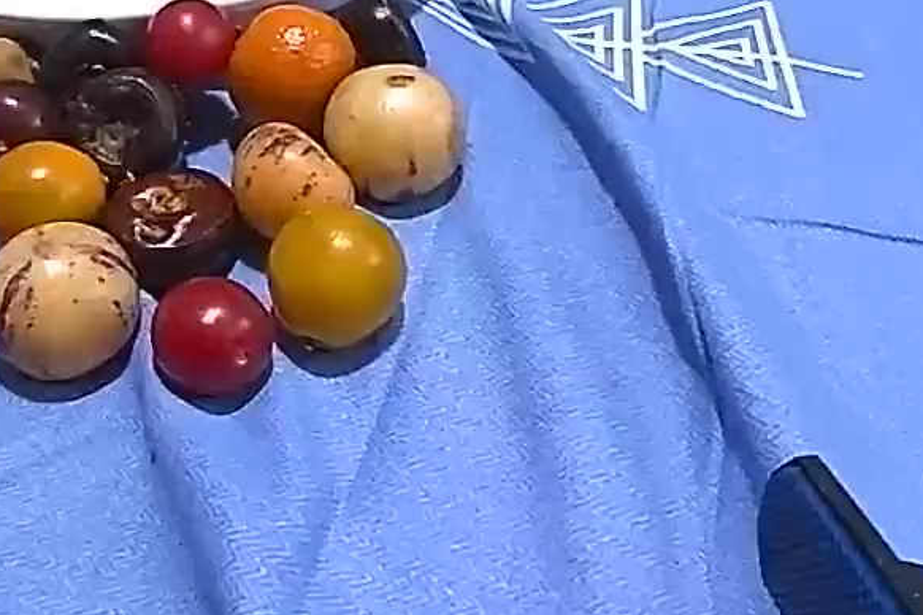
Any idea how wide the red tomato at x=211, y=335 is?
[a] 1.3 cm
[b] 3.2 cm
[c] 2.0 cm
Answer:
b
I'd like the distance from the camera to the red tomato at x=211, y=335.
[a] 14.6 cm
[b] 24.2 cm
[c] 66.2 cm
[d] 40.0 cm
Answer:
b
